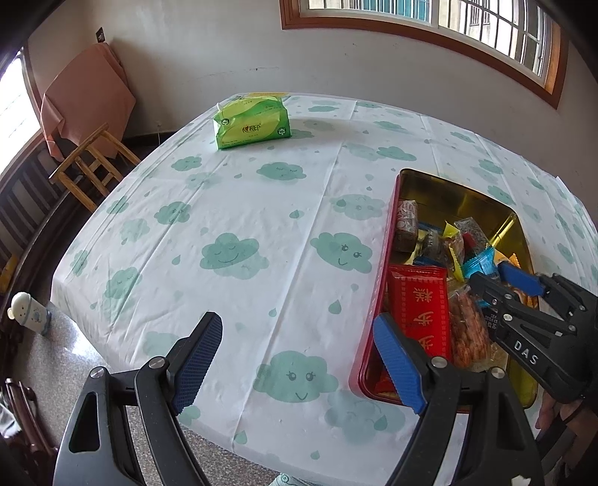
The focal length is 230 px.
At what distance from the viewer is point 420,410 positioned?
0.057 metres

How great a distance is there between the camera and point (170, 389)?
6.1cm

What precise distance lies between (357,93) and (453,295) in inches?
46.80

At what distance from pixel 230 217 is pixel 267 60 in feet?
4.065

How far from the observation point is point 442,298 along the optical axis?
0.523 ft

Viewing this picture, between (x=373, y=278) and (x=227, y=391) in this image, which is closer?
(x=227, y=391)

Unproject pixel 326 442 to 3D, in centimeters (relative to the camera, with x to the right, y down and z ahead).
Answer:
(2.3, 14.8, 13.5)

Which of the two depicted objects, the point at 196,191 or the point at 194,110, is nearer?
the point at 196,191

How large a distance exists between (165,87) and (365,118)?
68.07 inches

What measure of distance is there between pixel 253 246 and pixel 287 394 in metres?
0.152

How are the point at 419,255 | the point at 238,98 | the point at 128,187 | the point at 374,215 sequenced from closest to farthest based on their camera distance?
the point at 419,255 < the point at 374,215 < the point at 128,187 < the point at 238,98

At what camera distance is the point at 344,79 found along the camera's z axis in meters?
0.919

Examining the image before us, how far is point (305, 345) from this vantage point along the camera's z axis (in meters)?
0.184

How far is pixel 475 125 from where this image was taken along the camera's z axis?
791 mm

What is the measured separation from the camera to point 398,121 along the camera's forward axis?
41.5 cm

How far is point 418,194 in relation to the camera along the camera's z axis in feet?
0.825

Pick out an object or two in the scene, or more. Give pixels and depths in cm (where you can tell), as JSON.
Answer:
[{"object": "cloud-print tablecloth", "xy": [239, 224], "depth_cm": 26.4}, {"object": "wooden chair", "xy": [107, 164]}, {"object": "small white bottle", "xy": [27, 312]}, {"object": "tin", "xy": [378, 299], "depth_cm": 15.4}, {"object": "green tissue pack", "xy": [252, 126], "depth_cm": 34.2}]

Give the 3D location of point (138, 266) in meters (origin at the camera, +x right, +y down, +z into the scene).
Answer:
(-0.199, 0.016, 0.239)
